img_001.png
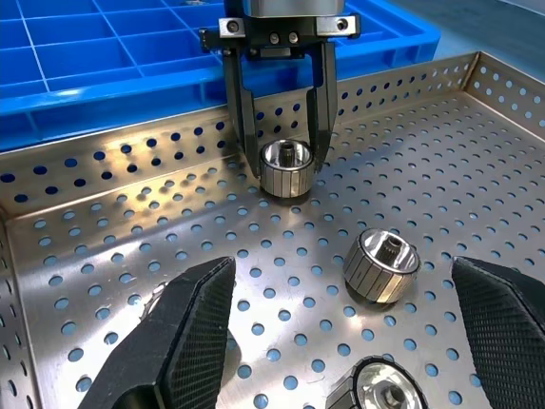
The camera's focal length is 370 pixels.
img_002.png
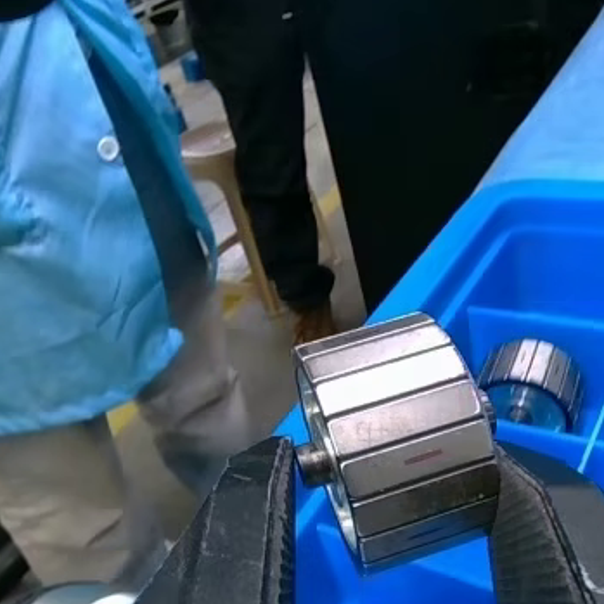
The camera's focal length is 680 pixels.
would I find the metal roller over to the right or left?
Right.
